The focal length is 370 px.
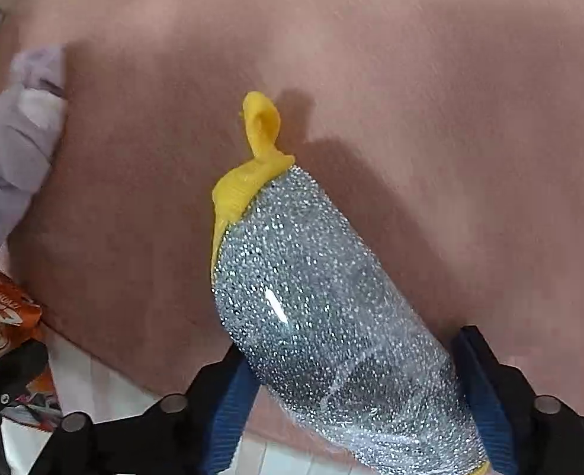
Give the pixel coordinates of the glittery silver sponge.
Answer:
[339,327]

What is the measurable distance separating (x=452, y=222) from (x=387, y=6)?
0.233 ft

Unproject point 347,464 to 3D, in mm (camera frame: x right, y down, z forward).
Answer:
(19, 93, 128)

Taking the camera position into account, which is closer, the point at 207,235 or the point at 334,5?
the point at 334,5

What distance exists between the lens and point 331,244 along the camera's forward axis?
93mm

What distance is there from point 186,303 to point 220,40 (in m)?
0.092

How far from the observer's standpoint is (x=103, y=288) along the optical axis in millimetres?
140

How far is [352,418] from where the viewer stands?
0.091 metres

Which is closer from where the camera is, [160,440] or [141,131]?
[160,440]

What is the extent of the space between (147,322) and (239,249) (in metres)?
0.068

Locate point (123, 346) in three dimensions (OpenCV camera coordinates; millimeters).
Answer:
(-75, 46, 143)

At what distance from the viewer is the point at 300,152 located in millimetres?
109

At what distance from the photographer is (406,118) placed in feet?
0.328

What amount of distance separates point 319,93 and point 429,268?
6.3cm

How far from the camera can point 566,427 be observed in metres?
0.054

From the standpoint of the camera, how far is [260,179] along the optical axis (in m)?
0.095

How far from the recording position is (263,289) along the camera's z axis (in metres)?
0.094

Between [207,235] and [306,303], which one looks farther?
[207,235]
